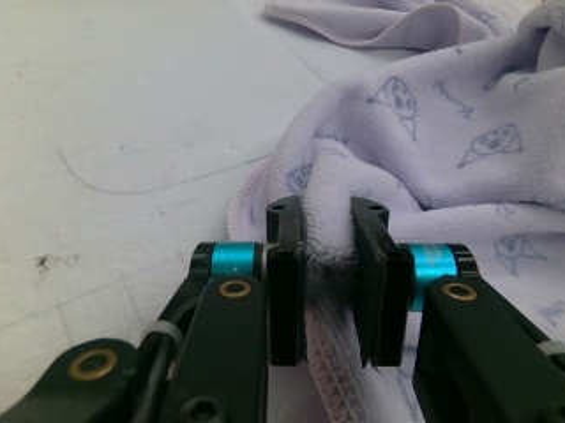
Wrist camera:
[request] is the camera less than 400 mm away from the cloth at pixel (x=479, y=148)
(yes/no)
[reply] yes
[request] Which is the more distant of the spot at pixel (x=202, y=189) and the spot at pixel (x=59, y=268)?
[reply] the spot at pixel (x=202, y=189)
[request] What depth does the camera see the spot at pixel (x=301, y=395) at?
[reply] 106 mm
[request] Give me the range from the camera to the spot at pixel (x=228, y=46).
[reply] 234 mm
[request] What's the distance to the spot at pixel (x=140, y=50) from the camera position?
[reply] 215 mm
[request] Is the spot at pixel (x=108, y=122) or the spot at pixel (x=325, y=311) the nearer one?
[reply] the spot at pixel (x=325, y=311)
